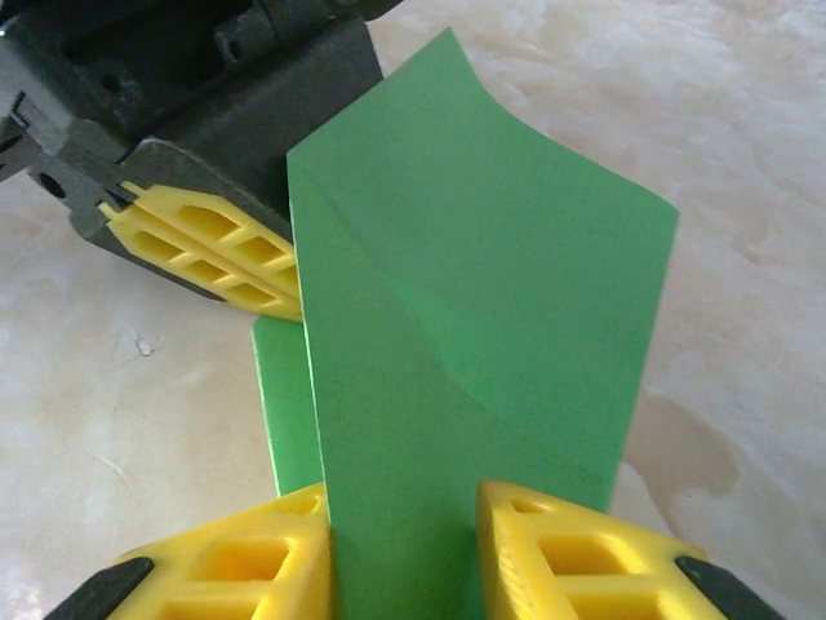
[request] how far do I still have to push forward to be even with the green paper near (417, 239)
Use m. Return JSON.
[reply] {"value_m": 0.037}
